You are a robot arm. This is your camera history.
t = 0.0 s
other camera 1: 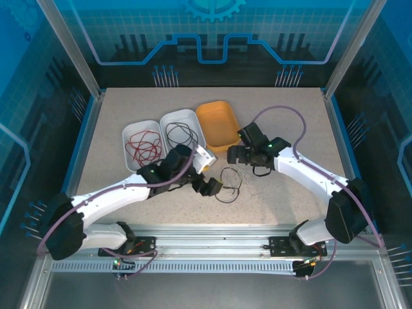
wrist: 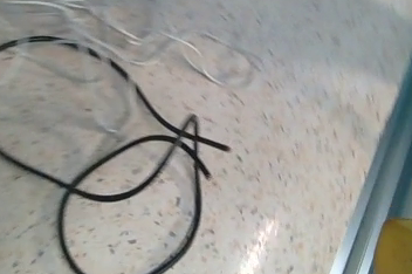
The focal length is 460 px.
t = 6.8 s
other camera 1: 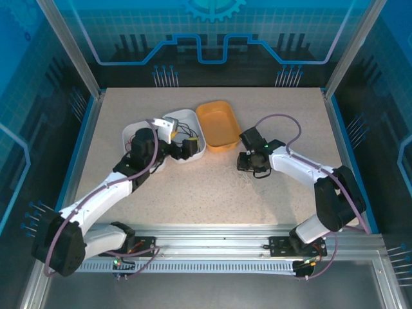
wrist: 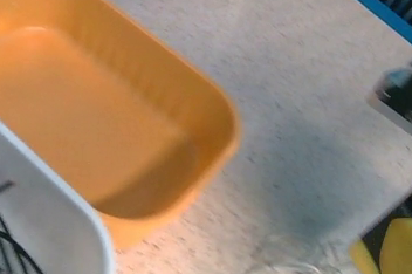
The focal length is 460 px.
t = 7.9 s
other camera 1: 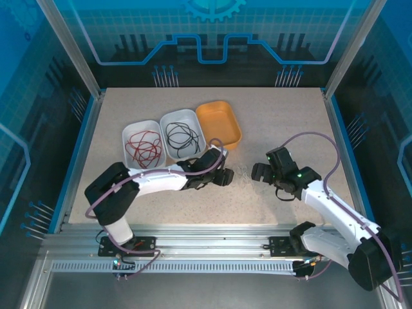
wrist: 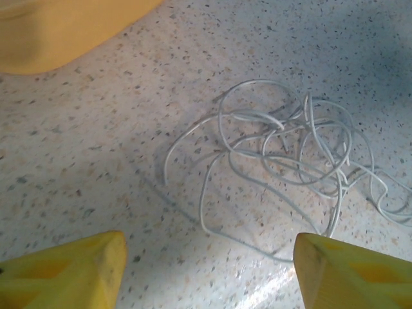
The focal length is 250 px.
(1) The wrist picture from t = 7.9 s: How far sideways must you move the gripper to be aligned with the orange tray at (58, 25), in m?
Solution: left by 0.066 m
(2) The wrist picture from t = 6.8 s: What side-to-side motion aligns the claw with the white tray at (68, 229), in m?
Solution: left by 0.052 m
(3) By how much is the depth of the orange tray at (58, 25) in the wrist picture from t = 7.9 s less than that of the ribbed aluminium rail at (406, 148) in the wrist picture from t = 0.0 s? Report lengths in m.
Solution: 0.208 m
